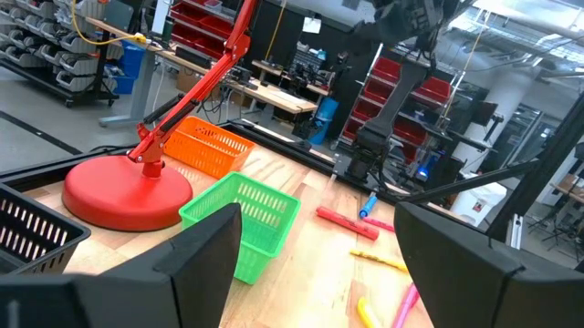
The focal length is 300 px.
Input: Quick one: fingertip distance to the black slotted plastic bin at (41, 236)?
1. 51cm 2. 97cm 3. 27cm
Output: 3
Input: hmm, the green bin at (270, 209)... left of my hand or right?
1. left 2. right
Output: 1
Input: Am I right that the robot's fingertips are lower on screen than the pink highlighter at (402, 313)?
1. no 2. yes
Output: 1
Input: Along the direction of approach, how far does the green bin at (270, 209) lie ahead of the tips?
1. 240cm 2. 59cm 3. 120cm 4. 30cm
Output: 4
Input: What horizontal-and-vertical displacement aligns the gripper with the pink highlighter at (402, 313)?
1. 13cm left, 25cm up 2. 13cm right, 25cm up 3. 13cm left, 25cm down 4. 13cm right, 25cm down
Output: 4
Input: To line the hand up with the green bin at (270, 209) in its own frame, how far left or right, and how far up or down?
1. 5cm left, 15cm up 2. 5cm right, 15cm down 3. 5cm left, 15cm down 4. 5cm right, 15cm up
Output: 3
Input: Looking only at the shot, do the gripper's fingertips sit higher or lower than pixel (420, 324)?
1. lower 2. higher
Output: 2
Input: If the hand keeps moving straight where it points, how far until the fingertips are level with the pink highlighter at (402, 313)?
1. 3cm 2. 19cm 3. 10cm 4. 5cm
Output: 2
